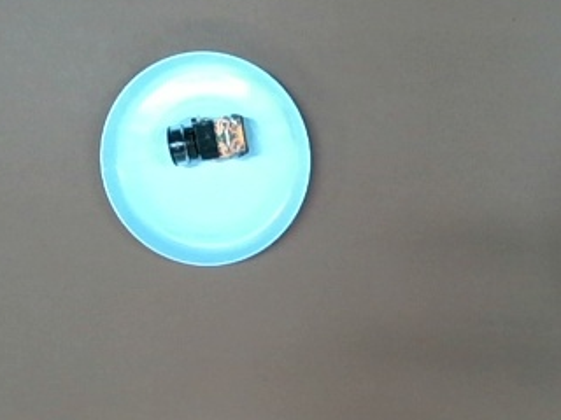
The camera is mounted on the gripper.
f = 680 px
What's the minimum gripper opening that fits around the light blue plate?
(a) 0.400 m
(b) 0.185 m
b
